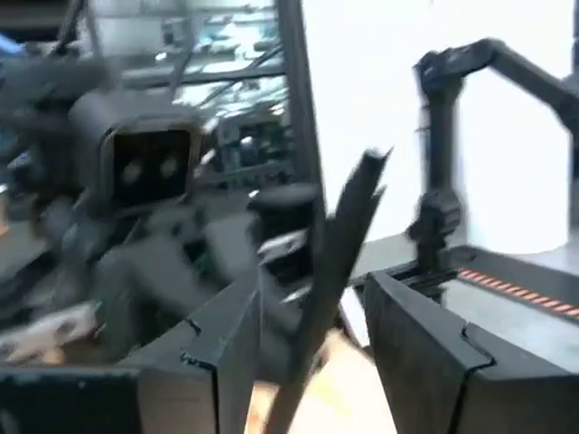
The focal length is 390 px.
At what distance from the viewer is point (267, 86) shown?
3.165 meters

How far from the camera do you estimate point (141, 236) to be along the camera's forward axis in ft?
0.560

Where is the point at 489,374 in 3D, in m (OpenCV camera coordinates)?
(0.028, 0.022, 0.055)

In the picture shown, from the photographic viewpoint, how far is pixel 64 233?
0.221 m

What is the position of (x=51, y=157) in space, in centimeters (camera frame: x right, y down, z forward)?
(-13.3, -3.3, 21.4)

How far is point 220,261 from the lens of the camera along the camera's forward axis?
0.170m

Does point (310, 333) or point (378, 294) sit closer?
point (378, 294)

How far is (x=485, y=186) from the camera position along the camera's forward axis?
283.2 cm

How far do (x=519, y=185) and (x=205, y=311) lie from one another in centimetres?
314.8

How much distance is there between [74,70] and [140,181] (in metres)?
0.083

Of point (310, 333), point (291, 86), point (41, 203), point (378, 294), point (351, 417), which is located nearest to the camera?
point (378, 294)

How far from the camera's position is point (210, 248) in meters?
0.176

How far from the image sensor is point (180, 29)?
287.1cm

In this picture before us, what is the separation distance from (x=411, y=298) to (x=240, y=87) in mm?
3213

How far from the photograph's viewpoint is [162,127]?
178 millimetres

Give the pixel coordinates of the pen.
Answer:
[331,261]

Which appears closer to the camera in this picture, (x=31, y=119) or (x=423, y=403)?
(x=423, y=403)

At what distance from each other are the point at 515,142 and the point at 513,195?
0.371 meters
